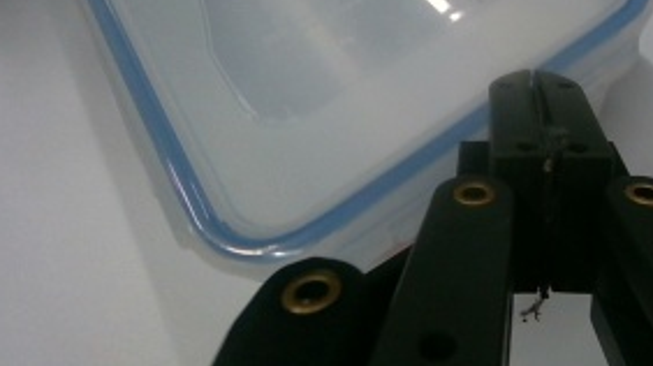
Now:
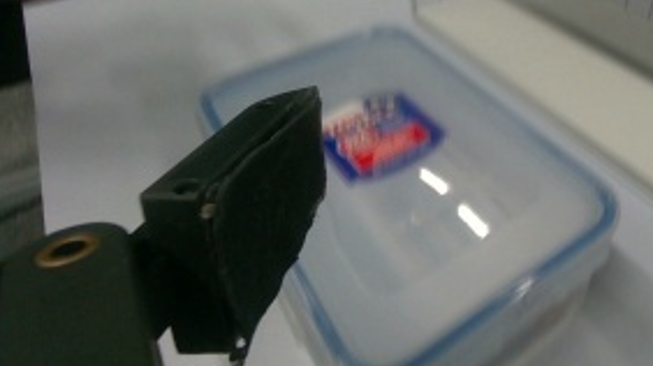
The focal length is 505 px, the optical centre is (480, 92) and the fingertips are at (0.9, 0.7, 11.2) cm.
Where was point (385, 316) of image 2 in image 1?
[281, 149]
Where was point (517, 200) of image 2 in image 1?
out of view
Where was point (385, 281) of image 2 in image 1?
[289, 96]
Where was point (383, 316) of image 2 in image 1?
[278, 149]
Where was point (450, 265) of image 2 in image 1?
[399, 65]
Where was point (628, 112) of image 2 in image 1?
out of view
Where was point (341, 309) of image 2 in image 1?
[211, 144]
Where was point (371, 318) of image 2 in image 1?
[258, 153]
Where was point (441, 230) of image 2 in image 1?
[382, 18]
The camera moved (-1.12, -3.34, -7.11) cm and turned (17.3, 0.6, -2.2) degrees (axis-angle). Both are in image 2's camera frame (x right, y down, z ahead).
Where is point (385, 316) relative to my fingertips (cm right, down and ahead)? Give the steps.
In image 1: (281, 149)
Lens distortion: small
With the camera's turn undone = (281, 149) rotated by (-17.3, -0.6, 2.2) degrees = (253, 306)
Disparity in x = 253 − 385 = -132 px
Pixels from centre = 253 − 480 = -227 px
Depth = (focal length × move right − pixels from centre × move ahead) ÷ disparity = (505 × (-1.12) − (-227) × (-7.11)) ÷ (-132) = (-565.6 − 1613.97) ÷ (-132) = -2179.57 ÷ (-132) = 16.5 cm
Right of the camera = (x − centre x) × depth ÷ focal length = (385 − 480) × 16.5 ÷ 505 = -3.1 cm
Down from the camera = (y − centre y) × depth ÷ focal length = (316 − 92) × 16.5 ÷ 505 = 7.3 cm
From the fingertips = (right, down, depth) − fingertips = (-3.1, 7.3, 16.5) − (0.9, 0.7, 11.2) = (-4.0, 6.6, 5.3) cm
Between the fingers? no
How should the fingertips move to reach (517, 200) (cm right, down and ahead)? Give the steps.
In image 1: out of view, so can't triangulate
Depth ≈ 20.1 cm
Right of the camera = (x − centre x) × depth ÷ focal length = (517 − 480) × 20.1 ÷ 505 = 1.5 cm
Down from the camera = (y − centre y) × depth ÷ focal length = (200 − 92) × 20.1 ÷ 505 = 4.3 cm
From the fingertips = (right, down, depth) − fingertips = (1.5, 4.3, 20.1) − (0.9, 0.7, 11.2) = (0.6, 3.6, 8.9) cm
Between the fingers? no
